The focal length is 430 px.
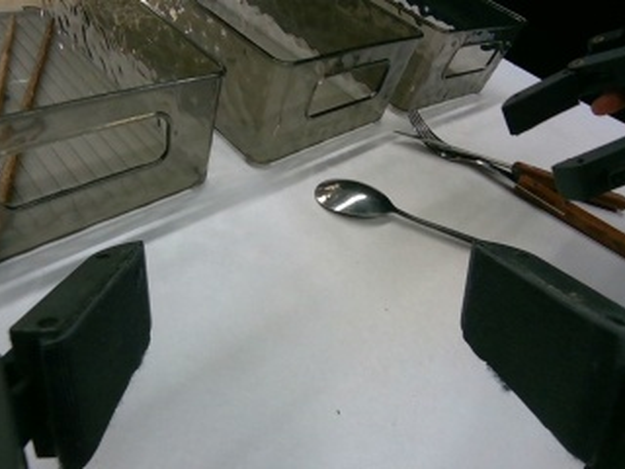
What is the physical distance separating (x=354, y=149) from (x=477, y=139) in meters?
0.138

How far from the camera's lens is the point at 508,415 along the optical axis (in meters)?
0.214

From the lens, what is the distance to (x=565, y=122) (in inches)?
19.29

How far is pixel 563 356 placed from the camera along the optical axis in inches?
2.98

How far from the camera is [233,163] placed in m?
0.286

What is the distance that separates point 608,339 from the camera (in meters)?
0.068

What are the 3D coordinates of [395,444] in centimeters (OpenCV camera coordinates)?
(3.6, 9.1, 18.7)

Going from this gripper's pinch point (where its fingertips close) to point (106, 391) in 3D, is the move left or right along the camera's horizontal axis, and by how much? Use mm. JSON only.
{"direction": "left", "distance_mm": 36}

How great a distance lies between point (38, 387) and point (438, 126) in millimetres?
397

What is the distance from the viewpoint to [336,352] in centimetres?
21.0

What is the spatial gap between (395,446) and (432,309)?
0.084 m

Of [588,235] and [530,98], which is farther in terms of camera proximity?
[588,235]

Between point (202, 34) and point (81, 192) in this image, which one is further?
point (202, 34)

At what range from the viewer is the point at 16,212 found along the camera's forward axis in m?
0.174

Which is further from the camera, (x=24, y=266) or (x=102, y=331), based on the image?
(x=24, y=266)

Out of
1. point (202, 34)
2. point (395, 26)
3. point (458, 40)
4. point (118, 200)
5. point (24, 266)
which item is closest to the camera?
point (24, 266)

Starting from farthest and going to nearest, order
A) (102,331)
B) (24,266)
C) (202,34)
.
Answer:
(202,34), (24,266), (102,331)

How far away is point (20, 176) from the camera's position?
22.2 cm

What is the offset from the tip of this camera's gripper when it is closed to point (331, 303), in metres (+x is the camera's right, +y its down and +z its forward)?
(0.011, 0.029, 0.115)

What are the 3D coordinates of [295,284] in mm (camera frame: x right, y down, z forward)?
(-9, 27, 231)

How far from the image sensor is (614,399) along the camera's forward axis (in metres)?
0.068

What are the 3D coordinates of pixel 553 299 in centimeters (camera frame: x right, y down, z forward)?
(4.1, 1.1, 7.7)

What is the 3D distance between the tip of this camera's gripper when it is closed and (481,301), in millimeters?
42

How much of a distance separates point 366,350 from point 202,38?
0.214 metres

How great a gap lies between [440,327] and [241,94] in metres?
0.182

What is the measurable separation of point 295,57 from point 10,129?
315 millimetres

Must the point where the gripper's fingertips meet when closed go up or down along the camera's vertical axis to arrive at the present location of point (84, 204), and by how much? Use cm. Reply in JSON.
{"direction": "up", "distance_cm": 2.3}
